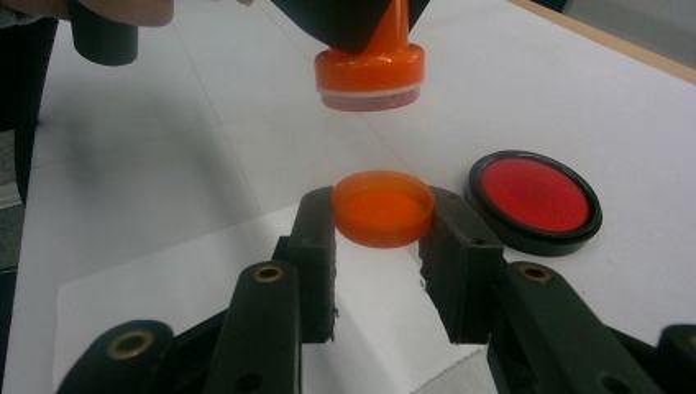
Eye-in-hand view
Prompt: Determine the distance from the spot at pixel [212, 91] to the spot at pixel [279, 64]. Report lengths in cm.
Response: 6.3

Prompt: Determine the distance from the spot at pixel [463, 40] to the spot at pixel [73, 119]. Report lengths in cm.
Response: 33.4

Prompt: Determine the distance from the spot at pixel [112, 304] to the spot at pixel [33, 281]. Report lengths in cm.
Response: 3.9

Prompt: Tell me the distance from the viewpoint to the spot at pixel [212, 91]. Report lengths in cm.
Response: 26.3

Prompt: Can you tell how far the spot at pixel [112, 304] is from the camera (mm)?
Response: 148

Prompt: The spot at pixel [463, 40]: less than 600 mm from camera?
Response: Yes.

